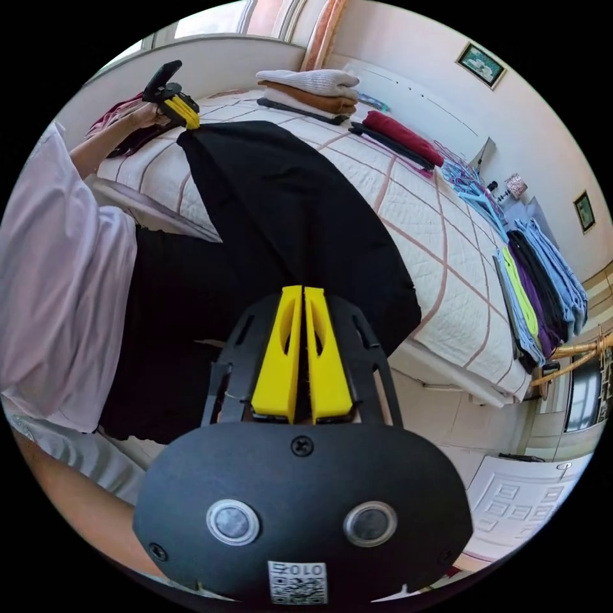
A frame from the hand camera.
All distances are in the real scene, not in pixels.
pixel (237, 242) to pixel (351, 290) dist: 7.2 in
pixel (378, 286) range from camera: 9.5 in
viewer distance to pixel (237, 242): 9.7 in
